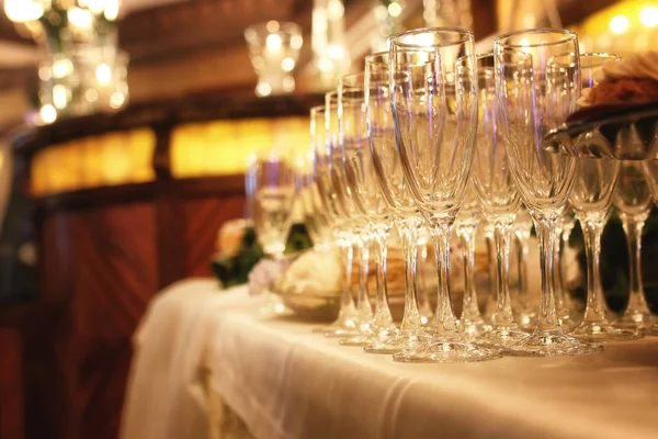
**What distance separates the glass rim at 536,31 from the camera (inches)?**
30.0 inches.

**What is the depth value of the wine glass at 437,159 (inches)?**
Depth: 29.3 inches.

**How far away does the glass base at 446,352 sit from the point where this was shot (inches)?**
It's roughly 29.1 inches from the lens.

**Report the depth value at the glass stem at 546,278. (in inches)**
About 29.9 inches from the camera.

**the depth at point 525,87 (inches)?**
Depth: 29.4 inches.

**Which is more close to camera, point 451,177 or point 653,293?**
Going with point 451,177.

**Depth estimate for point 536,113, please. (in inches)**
Maybe 29.3 inches.

